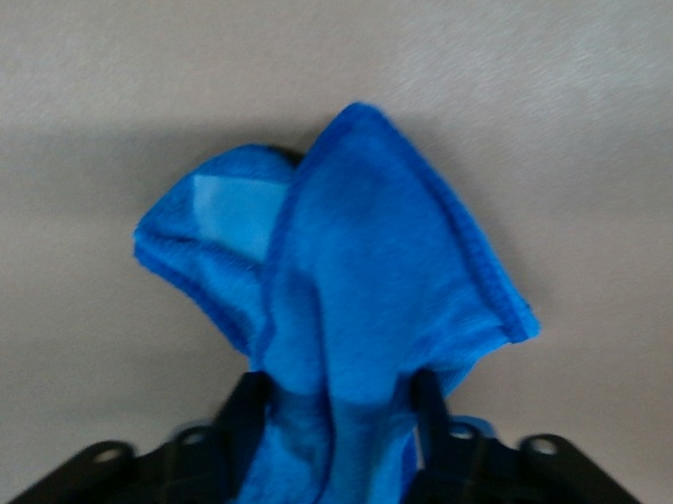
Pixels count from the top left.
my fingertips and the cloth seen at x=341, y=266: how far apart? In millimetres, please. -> Distance is 61 mm.
